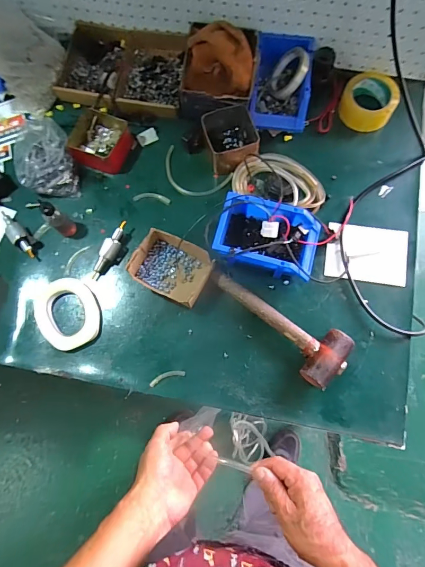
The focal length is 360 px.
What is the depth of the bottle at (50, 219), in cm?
68.5
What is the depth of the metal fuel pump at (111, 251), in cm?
69.7
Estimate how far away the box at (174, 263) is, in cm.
67.6
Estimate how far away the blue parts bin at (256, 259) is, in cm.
66.4
